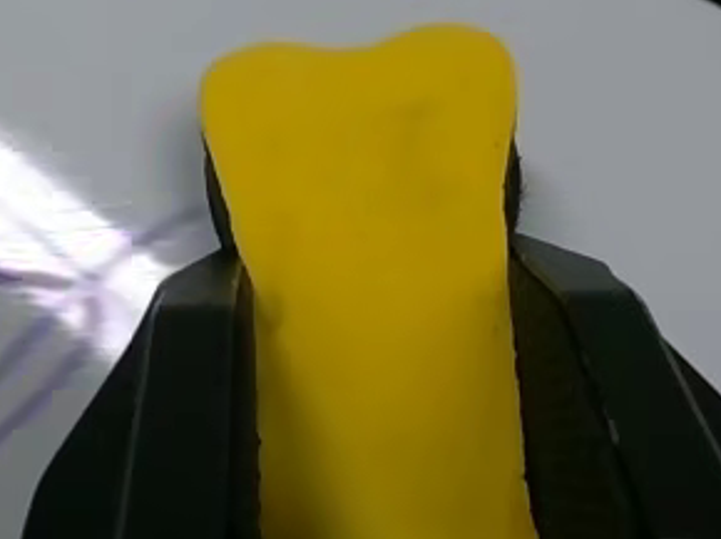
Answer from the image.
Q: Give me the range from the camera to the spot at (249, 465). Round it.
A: About 7 centimeters
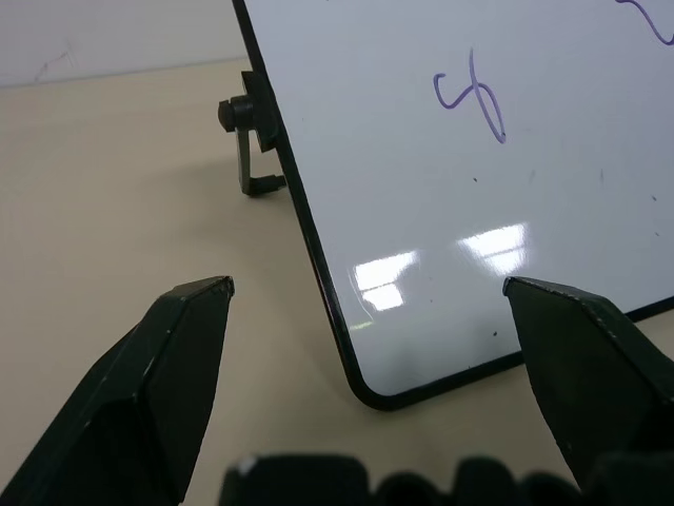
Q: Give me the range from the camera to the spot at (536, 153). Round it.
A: About 18 centimeters
